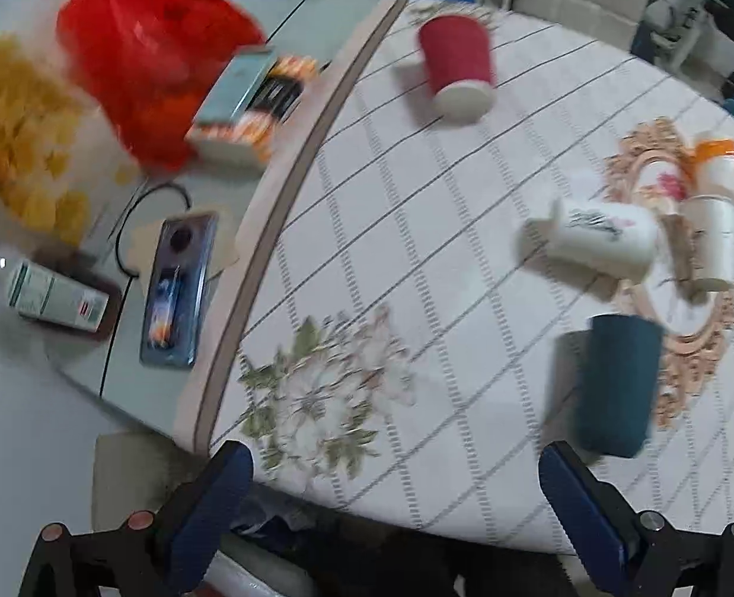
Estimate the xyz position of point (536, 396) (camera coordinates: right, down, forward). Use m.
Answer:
(0.140, 0.079, 0.270)

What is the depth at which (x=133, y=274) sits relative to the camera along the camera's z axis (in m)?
0.356

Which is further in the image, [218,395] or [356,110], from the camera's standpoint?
[356,110]

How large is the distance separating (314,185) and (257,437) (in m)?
0.242

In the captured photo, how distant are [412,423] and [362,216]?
0.188 meters

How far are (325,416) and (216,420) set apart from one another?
105 millimetres

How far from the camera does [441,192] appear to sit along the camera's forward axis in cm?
32.9

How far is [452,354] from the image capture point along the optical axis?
0.947ft

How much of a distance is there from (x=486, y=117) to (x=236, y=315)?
1.075 ft

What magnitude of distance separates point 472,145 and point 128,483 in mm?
766

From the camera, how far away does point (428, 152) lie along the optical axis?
343 millimetres

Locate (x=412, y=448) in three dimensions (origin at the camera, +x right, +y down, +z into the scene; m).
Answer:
(0.036, 0.119, 0.272)

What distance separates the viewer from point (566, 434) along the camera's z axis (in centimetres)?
25.8

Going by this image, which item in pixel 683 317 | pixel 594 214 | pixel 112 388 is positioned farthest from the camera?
pixel 112 388

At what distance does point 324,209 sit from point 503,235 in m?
0.168

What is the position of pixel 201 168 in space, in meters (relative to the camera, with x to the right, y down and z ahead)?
(-0.195, -0.156, 0.379)

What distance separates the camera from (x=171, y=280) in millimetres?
322

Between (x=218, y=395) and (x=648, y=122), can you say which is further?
(x=648, y=122)

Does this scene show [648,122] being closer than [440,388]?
No

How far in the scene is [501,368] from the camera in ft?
0.920

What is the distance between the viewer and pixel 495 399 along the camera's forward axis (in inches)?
10.80

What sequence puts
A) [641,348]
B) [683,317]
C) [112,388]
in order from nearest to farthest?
[641,348], [683,317], [112,388]

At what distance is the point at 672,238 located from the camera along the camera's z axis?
28.8 centimetres
